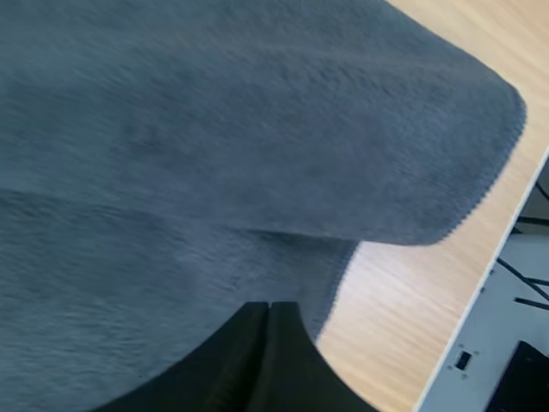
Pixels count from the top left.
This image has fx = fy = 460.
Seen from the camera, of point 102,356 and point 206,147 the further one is point 102,356.
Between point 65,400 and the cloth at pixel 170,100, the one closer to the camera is the cloth at pixel 170,100.
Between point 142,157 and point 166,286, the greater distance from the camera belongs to point 166,286.
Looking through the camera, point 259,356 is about 92 mm away.
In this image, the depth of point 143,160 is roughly 143 mm.
